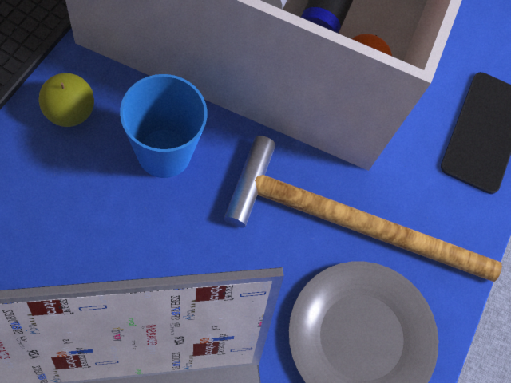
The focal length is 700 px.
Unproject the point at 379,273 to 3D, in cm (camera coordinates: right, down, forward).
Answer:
(14.3, 9.4, 80.8)

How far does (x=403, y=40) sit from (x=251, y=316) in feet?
1.57

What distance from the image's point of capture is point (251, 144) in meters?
0.86

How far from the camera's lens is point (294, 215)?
834 millimetres

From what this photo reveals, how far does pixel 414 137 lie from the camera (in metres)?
0.89

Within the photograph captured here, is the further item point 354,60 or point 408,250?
point 408,250

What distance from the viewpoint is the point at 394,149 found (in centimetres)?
88.1

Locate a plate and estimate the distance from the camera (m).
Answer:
(362, 327), 0.793 m

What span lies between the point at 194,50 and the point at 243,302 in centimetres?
31.1

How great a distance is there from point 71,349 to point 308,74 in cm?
36.0

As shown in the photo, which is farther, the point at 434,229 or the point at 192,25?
the point at 434,229

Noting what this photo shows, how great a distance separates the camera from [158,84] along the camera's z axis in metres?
0.77

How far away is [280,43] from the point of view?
0.70 meters

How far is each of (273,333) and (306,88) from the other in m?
0.27

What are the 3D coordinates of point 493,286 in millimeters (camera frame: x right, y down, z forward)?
(570, 226, 1676)

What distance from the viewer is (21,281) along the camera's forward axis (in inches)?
30.31

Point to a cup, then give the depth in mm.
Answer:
(164, 122), 835 mm

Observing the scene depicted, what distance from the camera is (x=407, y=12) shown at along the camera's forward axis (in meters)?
0.95

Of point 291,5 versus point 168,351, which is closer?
point 168,351
